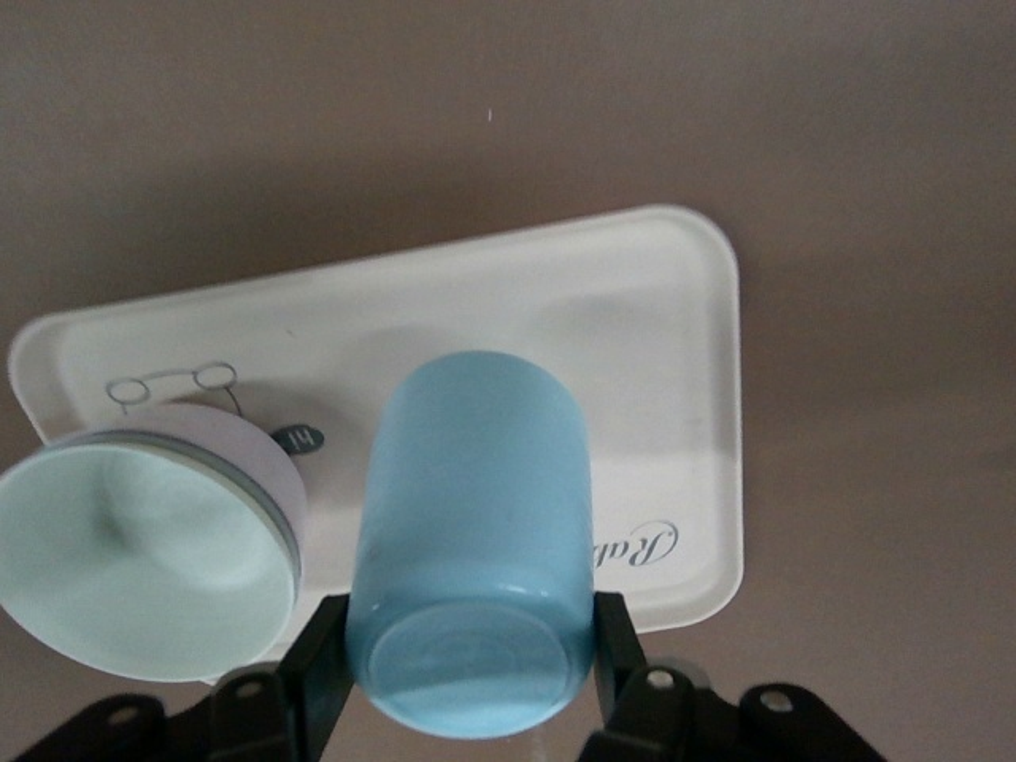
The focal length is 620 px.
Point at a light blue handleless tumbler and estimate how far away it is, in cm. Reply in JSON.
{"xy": [473, 540], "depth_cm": 13.4}
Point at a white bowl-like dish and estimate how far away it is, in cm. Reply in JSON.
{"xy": [151, 540], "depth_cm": 28.7}
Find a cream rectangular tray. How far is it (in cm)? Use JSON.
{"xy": [699, 318], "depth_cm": 26.0}
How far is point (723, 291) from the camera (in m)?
0.26
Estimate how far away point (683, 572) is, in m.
0.32
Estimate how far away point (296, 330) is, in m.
0.26
